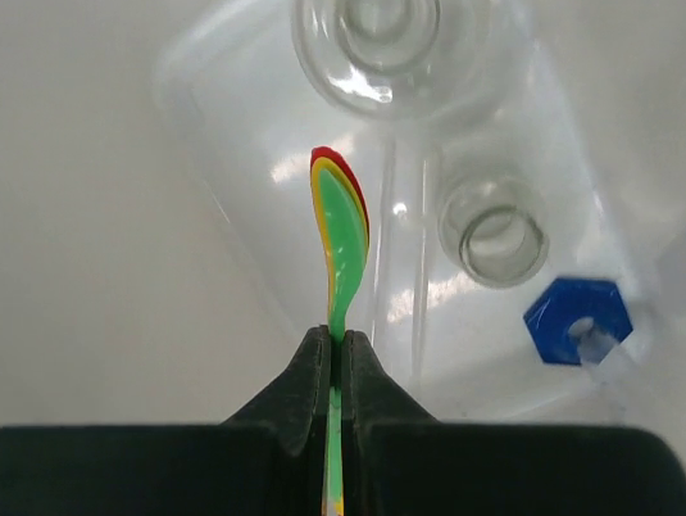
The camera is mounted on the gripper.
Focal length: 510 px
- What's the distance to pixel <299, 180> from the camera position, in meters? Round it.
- It's roughly 0.28m from the lens.
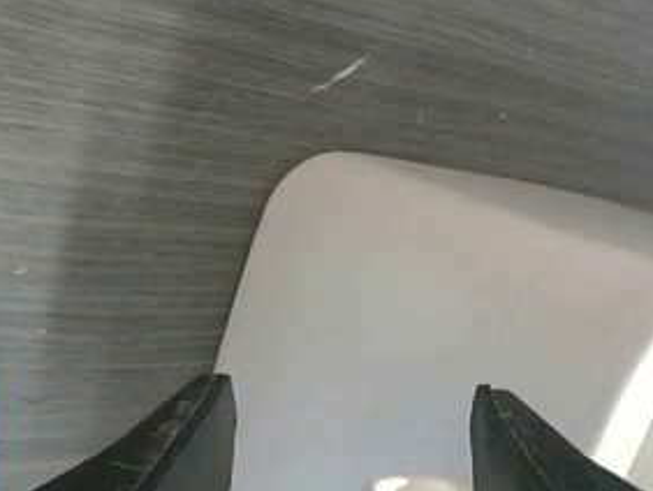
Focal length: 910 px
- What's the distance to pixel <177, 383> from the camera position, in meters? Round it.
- It's roughly 0.33m from the lens.
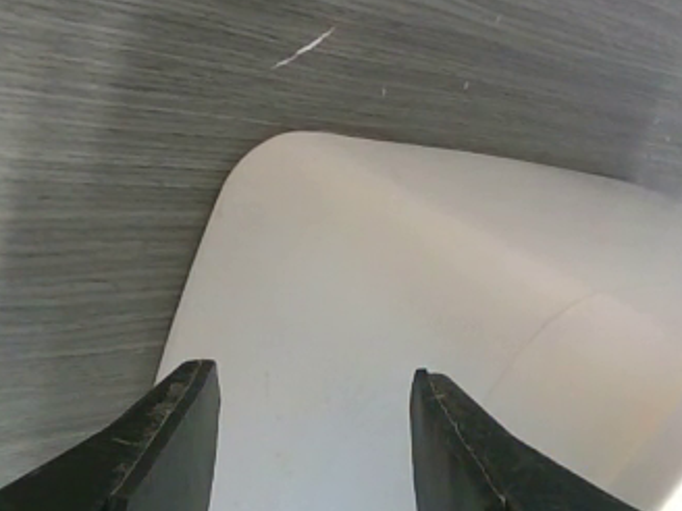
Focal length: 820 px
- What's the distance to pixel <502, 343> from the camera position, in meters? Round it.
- It's roughly 0.18m from the lens.
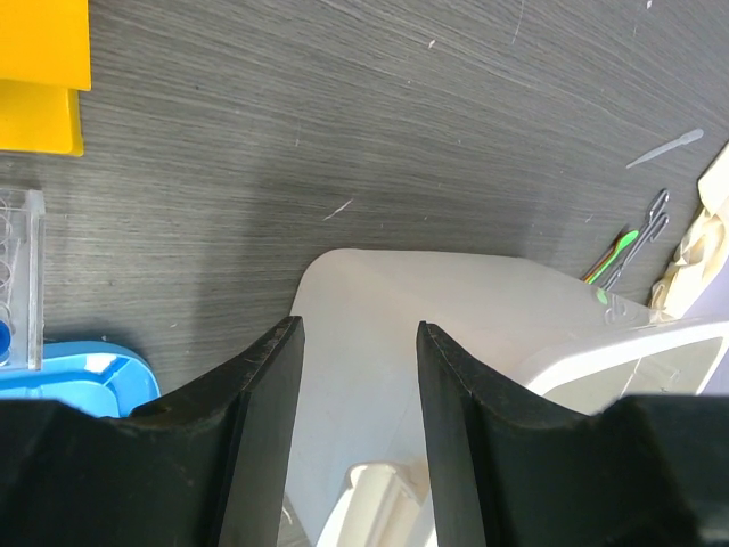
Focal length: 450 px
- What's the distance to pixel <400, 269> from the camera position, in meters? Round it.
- It's roughly 0.29m from the lens.
